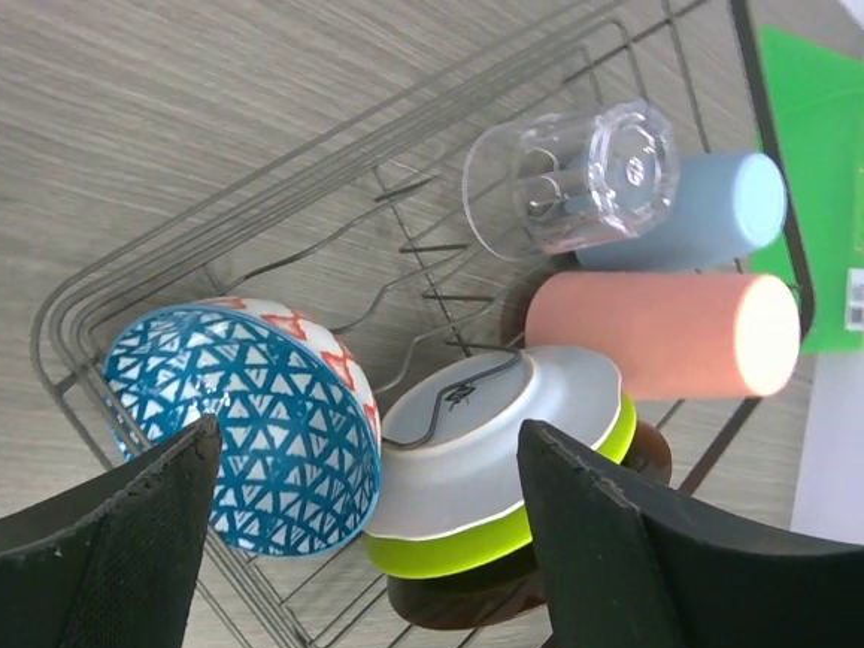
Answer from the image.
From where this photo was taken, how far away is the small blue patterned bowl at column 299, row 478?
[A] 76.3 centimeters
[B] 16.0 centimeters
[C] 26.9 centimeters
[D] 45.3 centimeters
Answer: [C]
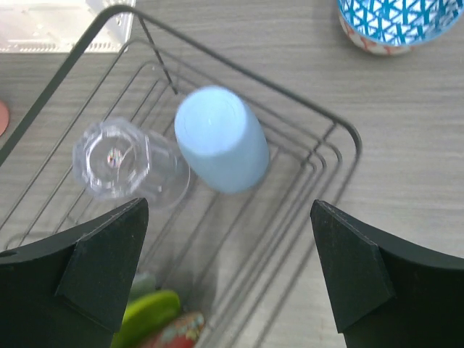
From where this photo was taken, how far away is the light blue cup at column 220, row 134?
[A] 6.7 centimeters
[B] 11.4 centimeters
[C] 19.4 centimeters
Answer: [C]
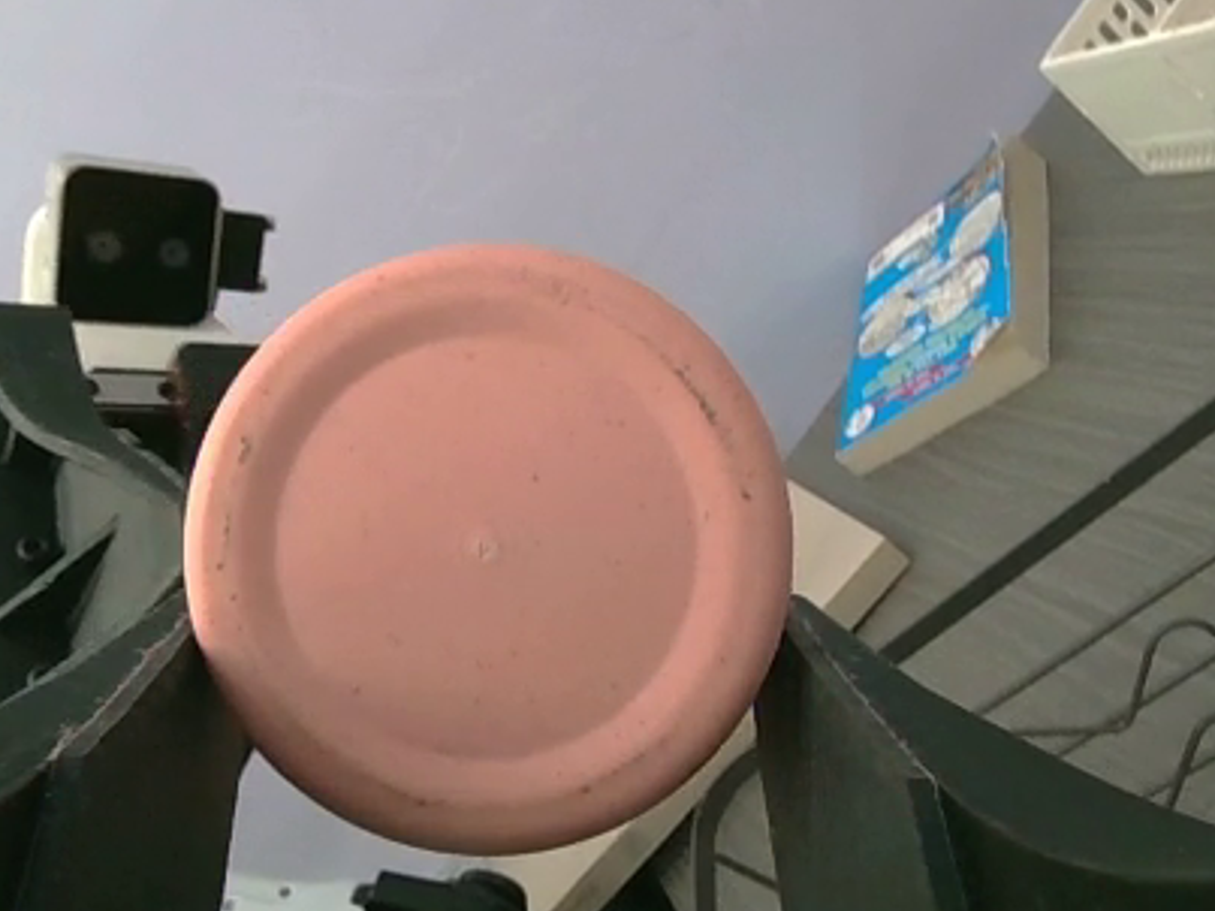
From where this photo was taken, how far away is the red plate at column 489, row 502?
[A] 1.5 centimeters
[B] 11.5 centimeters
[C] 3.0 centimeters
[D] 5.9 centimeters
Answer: [B]
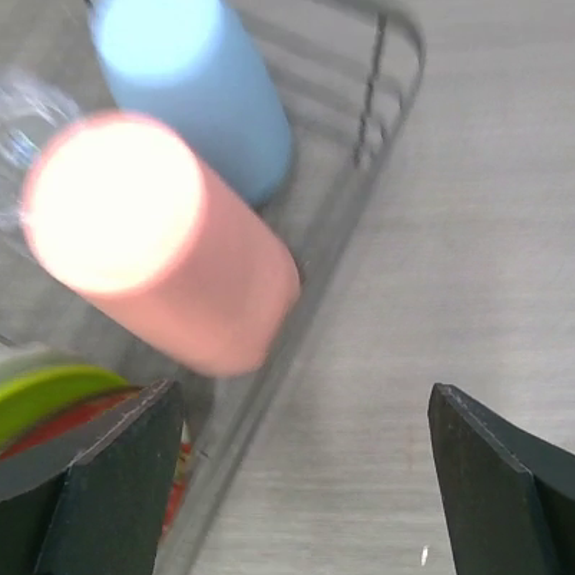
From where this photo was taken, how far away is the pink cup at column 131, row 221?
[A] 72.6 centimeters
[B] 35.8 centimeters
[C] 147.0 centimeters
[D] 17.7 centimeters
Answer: [D]
